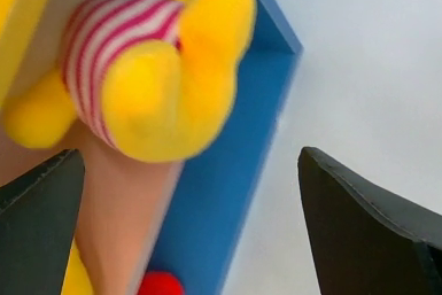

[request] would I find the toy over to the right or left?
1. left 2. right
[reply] 1.
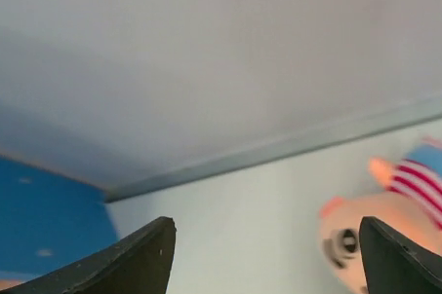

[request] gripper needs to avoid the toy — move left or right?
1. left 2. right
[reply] 1.
